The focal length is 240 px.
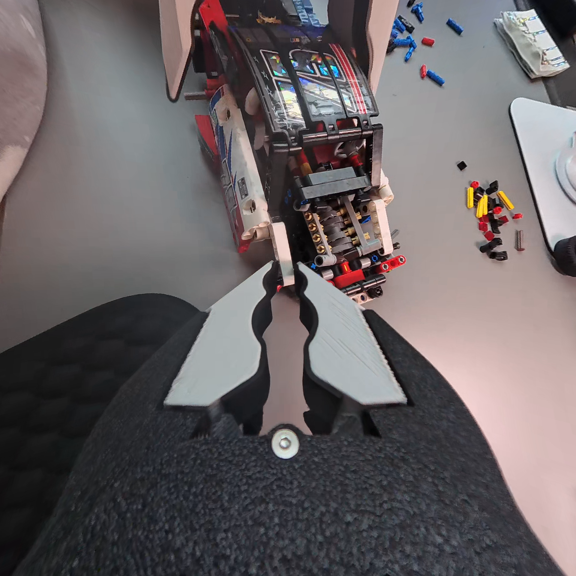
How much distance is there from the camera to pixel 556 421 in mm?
220

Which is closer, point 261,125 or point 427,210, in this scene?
point 261,125

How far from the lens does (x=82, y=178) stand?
16.5cm

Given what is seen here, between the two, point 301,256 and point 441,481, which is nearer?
point 441,481

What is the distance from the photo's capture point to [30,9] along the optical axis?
0.558 feet

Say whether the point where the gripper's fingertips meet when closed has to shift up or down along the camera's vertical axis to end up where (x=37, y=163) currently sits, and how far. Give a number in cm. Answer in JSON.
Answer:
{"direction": "up", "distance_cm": 6.8}

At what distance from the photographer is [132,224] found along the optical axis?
167 millimetres

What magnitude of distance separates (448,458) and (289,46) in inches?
8.22

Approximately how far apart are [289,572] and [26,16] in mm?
316

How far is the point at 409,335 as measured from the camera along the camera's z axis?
0.663 feet

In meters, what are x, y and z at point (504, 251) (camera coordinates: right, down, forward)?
(0.216, -0.036, 0.241)

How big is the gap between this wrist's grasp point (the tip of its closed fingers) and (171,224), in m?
0.092

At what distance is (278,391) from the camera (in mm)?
168

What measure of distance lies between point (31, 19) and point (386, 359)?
31.1cm

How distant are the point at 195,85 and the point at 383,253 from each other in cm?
20.8

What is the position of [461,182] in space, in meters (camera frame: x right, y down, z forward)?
(0.185, -0.112, 0.257)

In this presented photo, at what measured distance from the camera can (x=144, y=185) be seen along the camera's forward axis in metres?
0.175

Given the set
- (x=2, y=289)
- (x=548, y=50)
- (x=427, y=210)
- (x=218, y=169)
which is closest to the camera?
(x=2, y=289)

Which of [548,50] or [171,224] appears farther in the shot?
[548,50]

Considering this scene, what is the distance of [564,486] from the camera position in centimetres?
20.7

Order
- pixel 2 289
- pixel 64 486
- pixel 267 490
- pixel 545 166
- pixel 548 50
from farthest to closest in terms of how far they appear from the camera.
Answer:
pixel 548 50 > pixel 545 166 > pixel 2 289 > pixel 64 486 > pixel 267 490

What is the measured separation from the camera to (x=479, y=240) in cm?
24.5

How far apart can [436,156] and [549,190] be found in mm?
156

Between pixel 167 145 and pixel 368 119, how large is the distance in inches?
5.78

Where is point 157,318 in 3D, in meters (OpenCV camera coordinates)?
(-0.076, 0.018, 0.142)

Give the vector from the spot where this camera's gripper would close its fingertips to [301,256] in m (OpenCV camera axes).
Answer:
(0.010, -0.008, 0.020)

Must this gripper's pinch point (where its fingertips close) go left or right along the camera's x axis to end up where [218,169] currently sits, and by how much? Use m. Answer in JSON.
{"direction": "left", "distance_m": 0.055}
